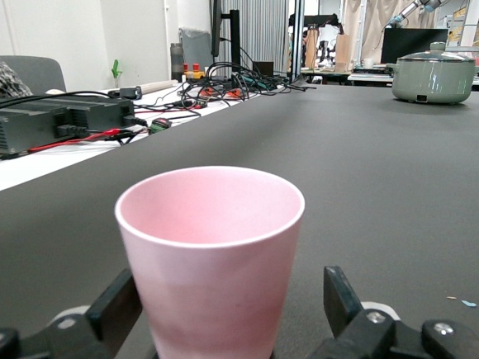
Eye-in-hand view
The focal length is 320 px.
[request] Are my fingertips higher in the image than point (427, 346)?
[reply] Yes.
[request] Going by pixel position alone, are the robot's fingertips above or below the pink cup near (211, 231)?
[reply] The robot's fingertips appear below the pink cup near (211, 231) in the image.
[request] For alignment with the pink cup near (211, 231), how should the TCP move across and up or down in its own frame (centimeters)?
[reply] It's 1.3 cm to the left and 2.9 cm up.
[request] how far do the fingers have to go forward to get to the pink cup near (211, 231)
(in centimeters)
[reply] Around 0.7 cm forward.
